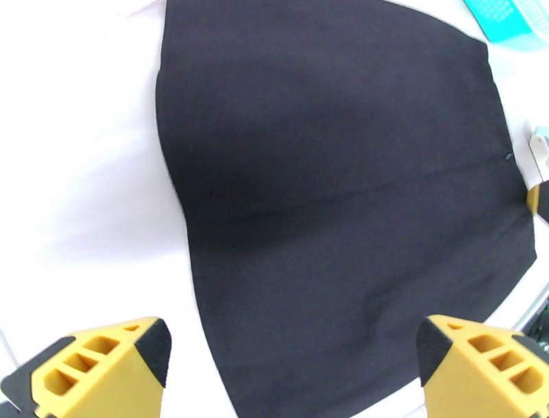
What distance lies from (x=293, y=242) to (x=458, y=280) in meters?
0.19

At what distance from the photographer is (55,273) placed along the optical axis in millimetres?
175

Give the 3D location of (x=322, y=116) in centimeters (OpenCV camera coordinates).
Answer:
(3.2, -7.3, 23.9)

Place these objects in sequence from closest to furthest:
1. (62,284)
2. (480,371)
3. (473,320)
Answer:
(480,371), (62,284), (473,320)

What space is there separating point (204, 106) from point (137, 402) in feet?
0.69

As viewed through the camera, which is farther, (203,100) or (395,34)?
(395,34)

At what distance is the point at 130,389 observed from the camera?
0.06 m

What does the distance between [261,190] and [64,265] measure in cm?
18.2

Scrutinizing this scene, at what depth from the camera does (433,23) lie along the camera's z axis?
11.68 inches

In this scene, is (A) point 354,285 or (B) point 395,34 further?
(B) point 395,34

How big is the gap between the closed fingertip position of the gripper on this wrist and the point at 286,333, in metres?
0.13

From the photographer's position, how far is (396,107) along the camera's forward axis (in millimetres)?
258

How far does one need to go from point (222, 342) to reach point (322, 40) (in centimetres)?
28.6

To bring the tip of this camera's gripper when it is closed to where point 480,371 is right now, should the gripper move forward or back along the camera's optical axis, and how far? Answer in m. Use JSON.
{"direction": "back", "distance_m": 0.040}

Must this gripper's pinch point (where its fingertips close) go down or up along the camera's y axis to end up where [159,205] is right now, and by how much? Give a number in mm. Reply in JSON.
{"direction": "up", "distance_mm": 46}

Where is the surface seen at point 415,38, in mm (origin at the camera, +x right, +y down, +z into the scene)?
(159, -201, 282)

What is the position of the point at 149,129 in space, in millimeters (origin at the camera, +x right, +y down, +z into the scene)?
(-109, -58, 207)

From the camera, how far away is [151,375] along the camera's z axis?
7.6cm

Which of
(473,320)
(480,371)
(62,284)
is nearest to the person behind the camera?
(480,371)

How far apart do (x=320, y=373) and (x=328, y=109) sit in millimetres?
229

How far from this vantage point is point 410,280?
0.24 meters

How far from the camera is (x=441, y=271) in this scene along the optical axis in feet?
0.82

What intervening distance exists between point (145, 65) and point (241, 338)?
0.24 meters

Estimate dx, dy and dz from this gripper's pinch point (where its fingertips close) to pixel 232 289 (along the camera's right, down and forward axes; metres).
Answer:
(-0.042, 0.017, 0.118)

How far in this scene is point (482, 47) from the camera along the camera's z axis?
0.32 metres

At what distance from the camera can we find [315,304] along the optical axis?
8.67 inches

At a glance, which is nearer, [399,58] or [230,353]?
[230,353]
